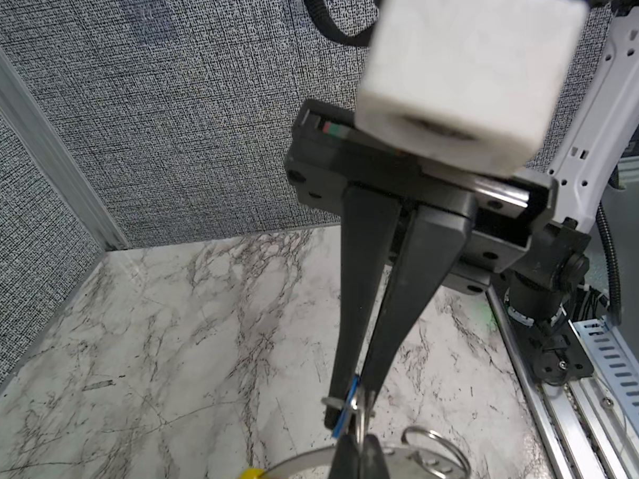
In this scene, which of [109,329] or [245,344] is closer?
[245,344]

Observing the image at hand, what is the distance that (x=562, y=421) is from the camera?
13.69 inches

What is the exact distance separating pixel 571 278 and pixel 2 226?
0.830 meters

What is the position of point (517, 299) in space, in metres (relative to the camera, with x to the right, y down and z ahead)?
(0.257, 0.073, 0.430)

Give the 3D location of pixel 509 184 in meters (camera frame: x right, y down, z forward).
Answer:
(0.070, -0.019, 0.124)

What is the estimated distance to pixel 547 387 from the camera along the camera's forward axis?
0.377 metres

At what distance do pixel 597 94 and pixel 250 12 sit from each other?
1.559 feet

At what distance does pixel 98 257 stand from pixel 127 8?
43.4 centimetres

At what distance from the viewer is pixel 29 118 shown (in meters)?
0.671

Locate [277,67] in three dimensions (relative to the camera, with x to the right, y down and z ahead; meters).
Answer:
(-0.063, -0.262, 0.599)

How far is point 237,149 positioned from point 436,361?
498mm

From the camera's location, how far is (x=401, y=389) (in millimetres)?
415

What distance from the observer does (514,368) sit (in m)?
0.408

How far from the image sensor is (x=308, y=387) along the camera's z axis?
445mm

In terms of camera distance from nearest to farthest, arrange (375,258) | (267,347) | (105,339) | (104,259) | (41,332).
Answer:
(375,258), (267,347), (105,339), (41,332), (104,259)

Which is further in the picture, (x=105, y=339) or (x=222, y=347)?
(x=105, y=339)

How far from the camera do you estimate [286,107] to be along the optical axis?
0.637 metres

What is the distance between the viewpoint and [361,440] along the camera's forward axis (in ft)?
0.288

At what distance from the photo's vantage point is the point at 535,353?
1.312 ft

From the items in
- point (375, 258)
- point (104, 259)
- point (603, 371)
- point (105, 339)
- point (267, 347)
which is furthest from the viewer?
point (104, 259)

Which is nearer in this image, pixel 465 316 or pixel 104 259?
pixel 465 316

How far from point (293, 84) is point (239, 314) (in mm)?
365

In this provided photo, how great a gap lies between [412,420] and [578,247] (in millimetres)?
254
